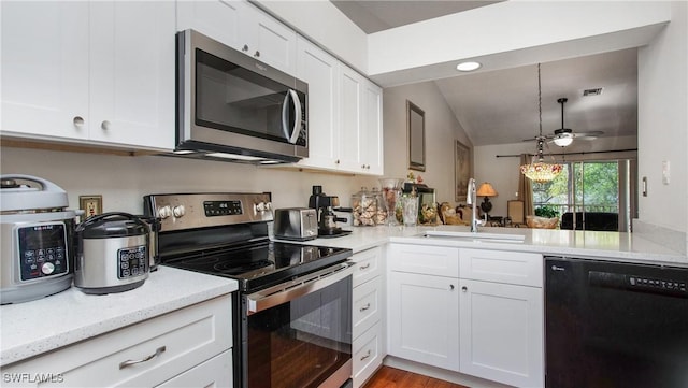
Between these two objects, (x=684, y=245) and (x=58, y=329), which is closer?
(x=58, y=329)

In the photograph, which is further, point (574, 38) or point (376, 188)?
point (376, 188)

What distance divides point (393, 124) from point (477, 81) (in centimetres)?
239

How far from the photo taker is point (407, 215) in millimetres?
2816

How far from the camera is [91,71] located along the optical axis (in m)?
1.02

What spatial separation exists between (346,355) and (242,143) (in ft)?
3.66

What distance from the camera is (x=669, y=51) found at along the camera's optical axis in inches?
69.4

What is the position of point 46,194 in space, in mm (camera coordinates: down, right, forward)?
(0, -764, 886)

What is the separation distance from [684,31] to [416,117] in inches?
123

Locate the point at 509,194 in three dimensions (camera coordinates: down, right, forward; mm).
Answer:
(0, 3873, 8094)

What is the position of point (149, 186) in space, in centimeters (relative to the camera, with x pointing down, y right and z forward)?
(-3, -81, 144)

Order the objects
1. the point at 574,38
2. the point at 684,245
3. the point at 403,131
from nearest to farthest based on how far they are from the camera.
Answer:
the point at 684,245 < the point at 574,38 < the point at 403,131

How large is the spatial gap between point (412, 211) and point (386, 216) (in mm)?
265

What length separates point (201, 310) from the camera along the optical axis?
0.99 meters

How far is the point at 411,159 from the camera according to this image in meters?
4.41

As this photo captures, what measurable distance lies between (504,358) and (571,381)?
304mm

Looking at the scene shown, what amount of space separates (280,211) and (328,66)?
944 millimetres

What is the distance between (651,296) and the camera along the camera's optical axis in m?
1.54

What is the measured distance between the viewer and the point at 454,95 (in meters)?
6.06

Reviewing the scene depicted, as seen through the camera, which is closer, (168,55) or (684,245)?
(168,55)

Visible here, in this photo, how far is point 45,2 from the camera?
919 mm

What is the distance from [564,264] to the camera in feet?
5.64

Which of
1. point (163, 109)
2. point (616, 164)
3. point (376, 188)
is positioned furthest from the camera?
point (616, 164)
